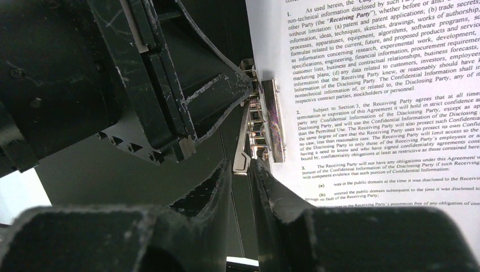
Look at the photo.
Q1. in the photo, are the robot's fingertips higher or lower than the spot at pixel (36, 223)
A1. higher

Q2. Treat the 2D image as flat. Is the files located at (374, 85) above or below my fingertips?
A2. above

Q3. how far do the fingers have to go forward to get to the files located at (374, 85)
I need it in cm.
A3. 5.6

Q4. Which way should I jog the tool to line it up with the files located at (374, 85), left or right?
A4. right

